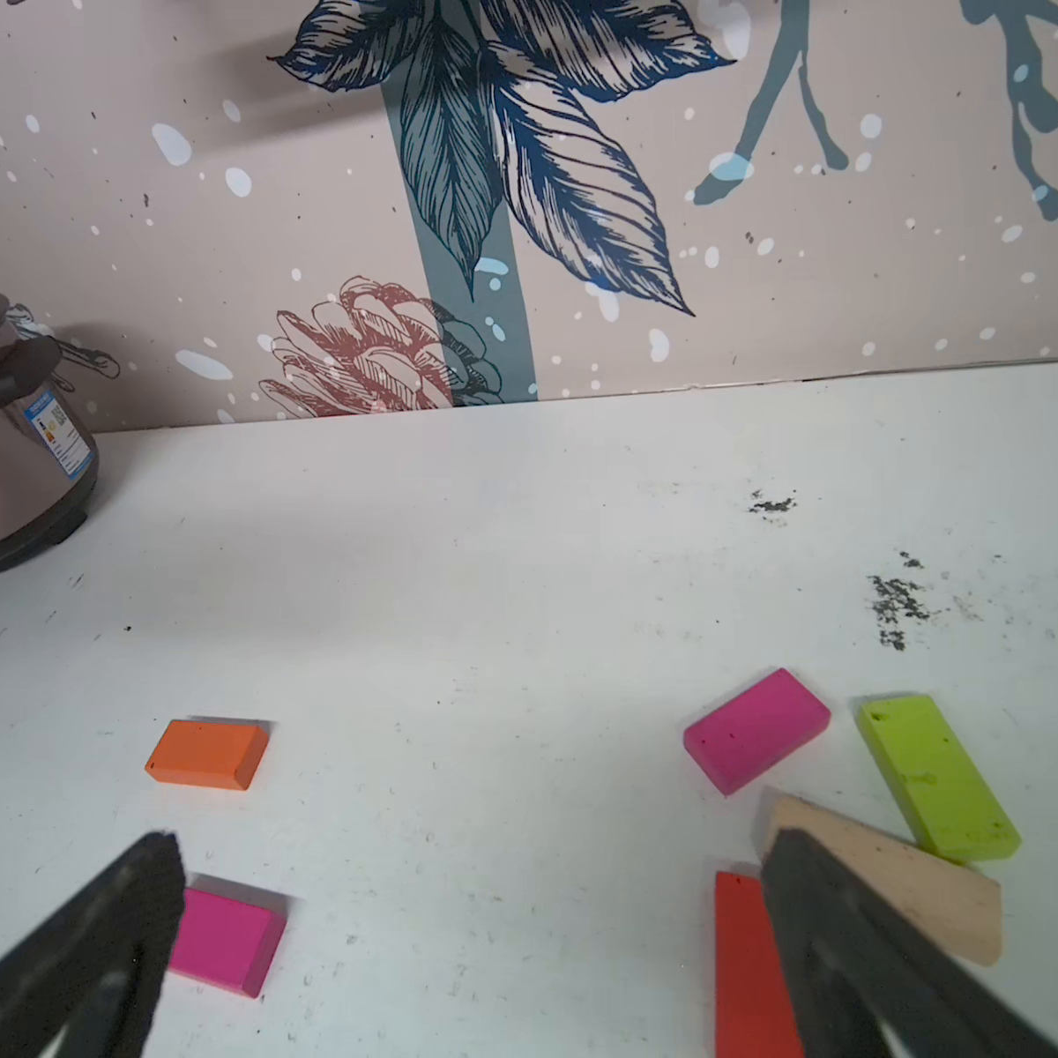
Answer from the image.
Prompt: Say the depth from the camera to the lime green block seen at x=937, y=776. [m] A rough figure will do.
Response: 0.24 meters

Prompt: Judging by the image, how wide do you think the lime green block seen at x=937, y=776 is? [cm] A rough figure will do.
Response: 4 centimeters

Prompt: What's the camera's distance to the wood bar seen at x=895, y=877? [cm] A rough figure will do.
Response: 22 centimeters

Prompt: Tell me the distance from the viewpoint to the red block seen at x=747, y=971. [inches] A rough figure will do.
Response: 8 inches

